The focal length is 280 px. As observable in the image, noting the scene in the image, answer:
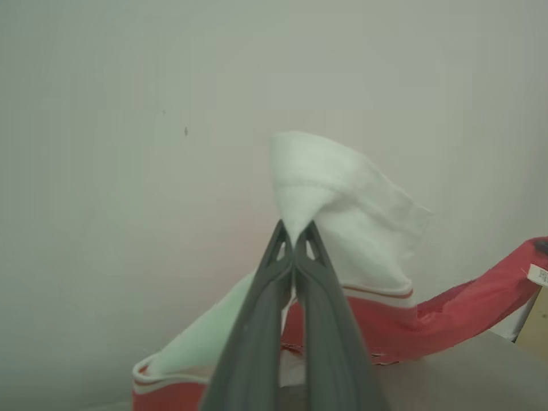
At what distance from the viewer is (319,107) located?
419 millimetres

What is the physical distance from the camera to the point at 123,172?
32.9 cm

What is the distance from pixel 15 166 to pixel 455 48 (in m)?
0.687

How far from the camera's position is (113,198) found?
33.0 cm

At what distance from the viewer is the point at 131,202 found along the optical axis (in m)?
0.339

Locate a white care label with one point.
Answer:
[546, 277]

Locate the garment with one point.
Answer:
(358, 229)

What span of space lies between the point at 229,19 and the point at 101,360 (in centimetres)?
46.3

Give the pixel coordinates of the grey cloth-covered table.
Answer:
(466, 371)

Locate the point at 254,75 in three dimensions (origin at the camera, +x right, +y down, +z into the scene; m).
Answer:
(-0.024, -0.169, 0.368)

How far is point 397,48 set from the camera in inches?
17.58

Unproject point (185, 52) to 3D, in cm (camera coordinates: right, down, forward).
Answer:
(-10.2, -17.6, 32.9)

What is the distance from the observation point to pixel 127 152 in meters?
0.326

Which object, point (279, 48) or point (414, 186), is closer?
point (279, 48)

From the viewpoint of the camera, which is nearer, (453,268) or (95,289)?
(95,289)

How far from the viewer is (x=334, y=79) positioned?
41.6 centimetres

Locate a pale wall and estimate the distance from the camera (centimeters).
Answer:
(95, 143), 31.1 centimeters

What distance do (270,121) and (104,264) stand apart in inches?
11.01

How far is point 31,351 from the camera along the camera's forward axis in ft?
1.057

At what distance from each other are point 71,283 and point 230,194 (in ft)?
0.716

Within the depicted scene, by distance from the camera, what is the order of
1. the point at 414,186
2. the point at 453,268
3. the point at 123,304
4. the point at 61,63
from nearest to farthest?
the point at 61,63
the point at 123,304
the point at 414,186
the point at 453,268
